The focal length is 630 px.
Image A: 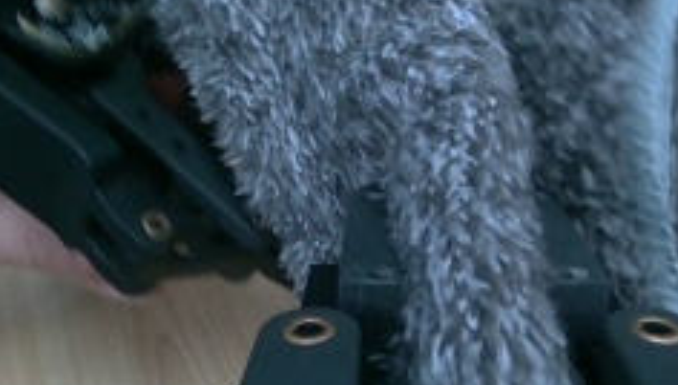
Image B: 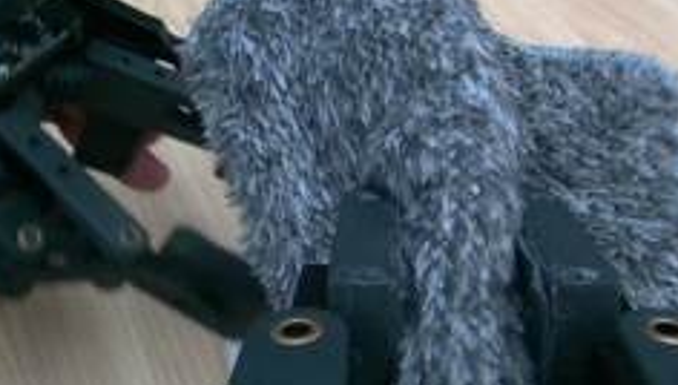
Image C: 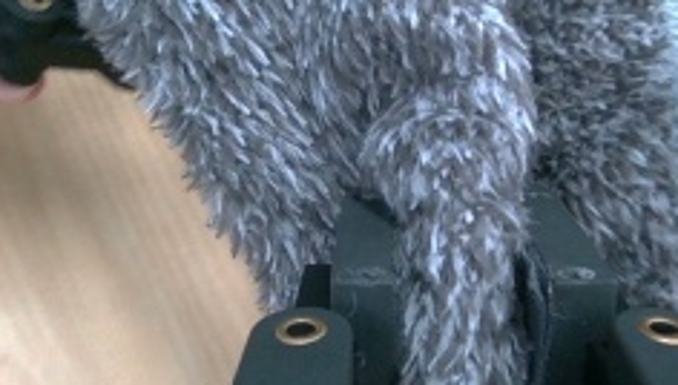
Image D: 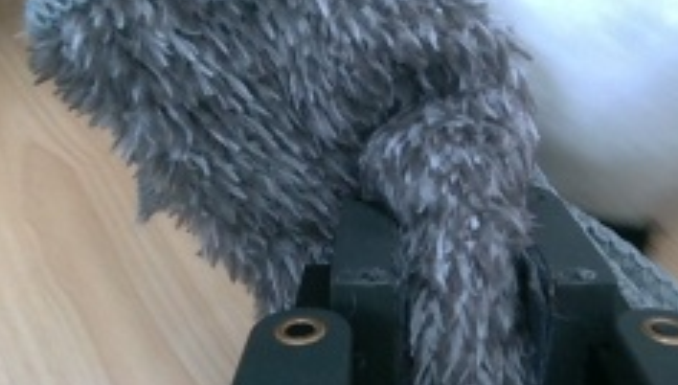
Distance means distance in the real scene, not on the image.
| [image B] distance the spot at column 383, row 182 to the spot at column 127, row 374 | 20 centimetres |
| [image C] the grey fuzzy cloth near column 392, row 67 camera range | 9 centimetres |
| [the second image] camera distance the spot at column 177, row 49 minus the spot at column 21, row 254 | 7 centimetres |
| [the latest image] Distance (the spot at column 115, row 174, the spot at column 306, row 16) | 17 centimetres |
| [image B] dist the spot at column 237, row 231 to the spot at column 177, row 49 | 10 centimetres |
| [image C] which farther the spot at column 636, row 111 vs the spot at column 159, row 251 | The spot at column 159, row 251 |
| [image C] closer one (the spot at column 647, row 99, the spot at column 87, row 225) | The spot at column 647, row 99 |
